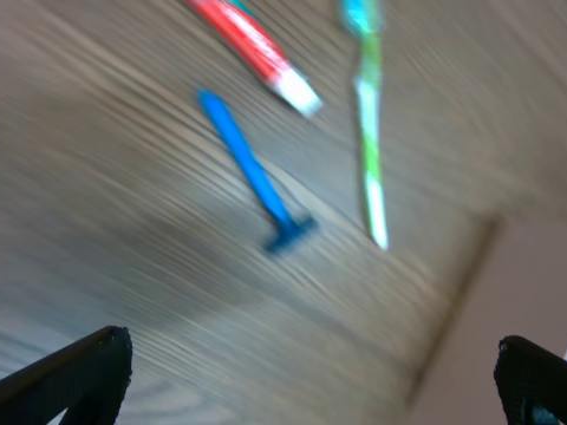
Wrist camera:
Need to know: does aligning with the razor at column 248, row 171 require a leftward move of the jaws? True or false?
true
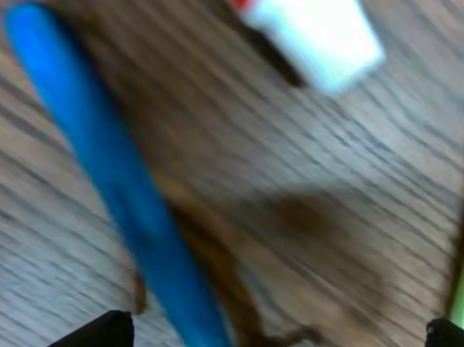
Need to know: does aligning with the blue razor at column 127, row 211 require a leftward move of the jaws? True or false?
true
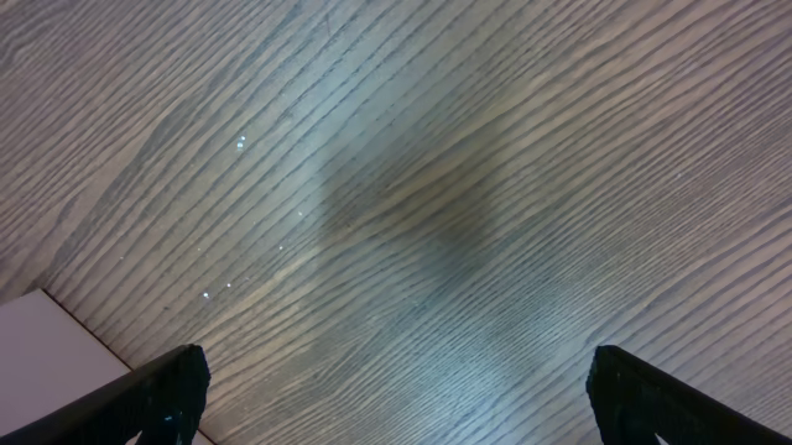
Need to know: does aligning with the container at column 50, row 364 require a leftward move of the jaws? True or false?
true
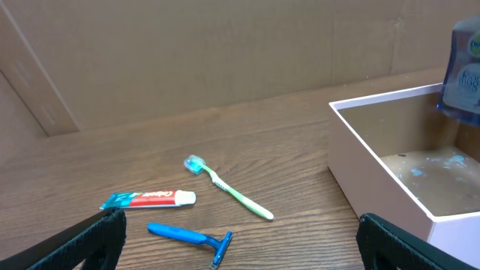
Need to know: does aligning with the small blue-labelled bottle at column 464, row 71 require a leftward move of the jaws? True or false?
false
